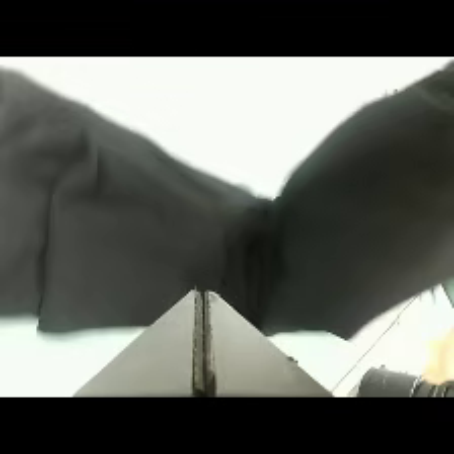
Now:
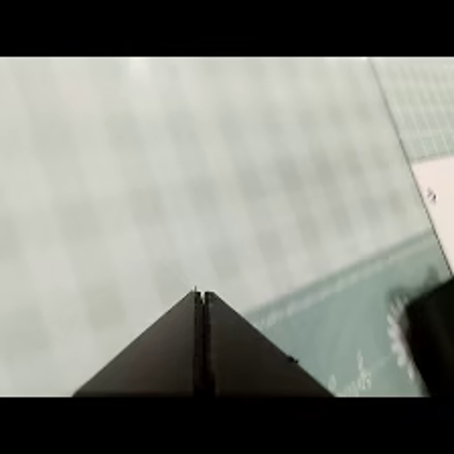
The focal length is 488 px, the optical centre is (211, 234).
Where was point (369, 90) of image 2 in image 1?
out of view
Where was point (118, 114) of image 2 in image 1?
out of view
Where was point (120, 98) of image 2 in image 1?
out of view
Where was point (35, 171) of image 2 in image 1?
out of view
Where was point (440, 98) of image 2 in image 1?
out of view
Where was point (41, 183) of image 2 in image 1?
out of view
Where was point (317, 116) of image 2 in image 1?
out of view
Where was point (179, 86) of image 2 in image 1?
out of view
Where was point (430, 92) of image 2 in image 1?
out of view
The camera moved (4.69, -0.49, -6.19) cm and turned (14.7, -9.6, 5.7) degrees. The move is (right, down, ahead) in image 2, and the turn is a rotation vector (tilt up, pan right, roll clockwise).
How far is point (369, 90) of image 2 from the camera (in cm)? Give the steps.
In image 1: out of view, so can't triangulate
Depth by eye ~ 82.3 cm
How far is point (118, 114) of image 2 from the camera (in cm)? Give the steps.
In image 1: out of view, so can't triangulate
Depth by eye ~ 50.5 cm
